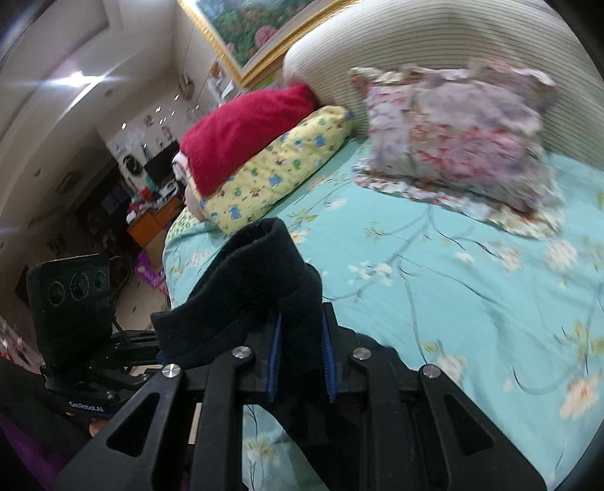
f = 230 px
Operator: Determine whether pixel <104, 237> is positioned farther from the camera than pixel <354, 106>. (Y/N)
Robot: Y
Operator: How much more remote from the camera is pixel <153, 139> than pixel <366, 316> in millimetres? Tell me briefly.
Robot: 1991 mm, approximately.
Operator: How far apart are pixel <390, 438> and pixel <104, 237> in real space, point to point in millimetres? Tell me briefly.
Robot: 4877 mm
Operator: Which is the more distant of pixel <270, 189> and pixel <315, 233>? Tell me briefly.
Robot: Pixel <270, 189>, by depth.
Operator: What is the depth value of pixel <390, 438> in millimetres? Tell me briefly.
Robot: The depth is 41 mm.
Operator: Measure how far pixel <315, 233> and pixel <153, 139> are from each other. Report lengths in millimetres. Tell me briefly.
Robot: About 2957 mm apart.
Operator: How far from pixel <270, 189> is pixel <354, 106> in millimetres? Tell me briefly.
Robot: Around 330 mm, point to point.
